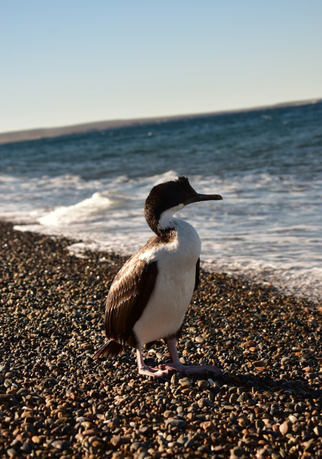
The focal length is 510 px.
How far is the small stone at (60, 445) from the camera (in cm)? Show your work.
Edge pixels: (51, 443), (68, 445)
Actual size: about 12.3 cm
Apparent size = sqrt((68 - 51)^2 + (445 - 443)^2) = 17 px
Distance from the camera = focal length * actual size / apparent size = 510 * 12.3 / 17 = 369.0 cm
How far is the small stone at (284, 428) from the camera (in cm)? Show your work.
Edge pixels: (284, 421), (284, 435)
Actual size: about 10.8 cm
Apparent size = 435 - 421 = 14 px
Distance from the camera = focal length * actual size / apparent size = 510 * 10.8 / 14 = 393.4 cm
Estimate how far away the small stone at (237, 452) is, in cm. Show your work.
Edge pixels: (230, 452), (244, 452)
Actual size: about 9.8 cm
Apparent size = 244 - 230 = 14 px
Distance from the camera = focal length * actual size / apparent size = 510 * 9.8 / 14 = 357.0 cm
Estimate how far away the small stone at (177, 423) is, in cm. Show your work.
Edge pixels: (164, 422), (186, 423)
Actual size: about 16.6 cm
Apparent size = sqrt((186 - 164)^2 + (423 - 422)^2) = 22 px
Distance from the camera = focal length * actual size / apparent size = 510 * 16.6 / 22 = 384.8 cm
